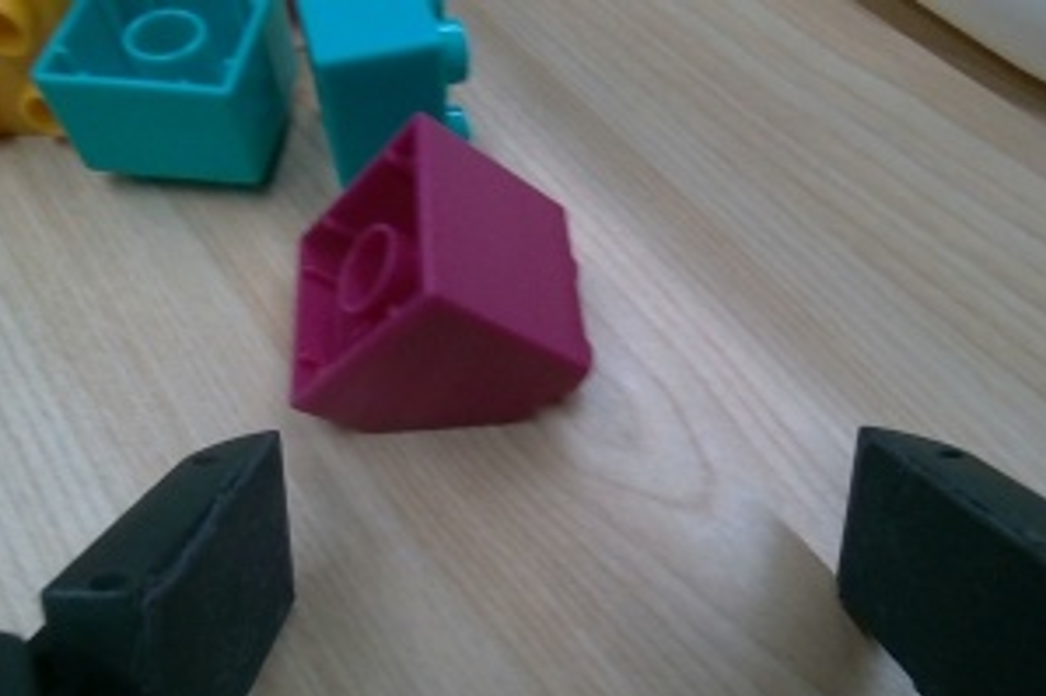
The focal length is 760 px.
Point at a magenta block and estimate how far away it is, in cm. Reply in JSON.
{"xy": [446, 344], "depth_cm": 9.5}
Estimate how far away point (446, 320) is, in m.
0.091
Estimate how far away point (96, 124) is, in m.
0.121
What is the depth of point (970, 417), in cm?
11.6
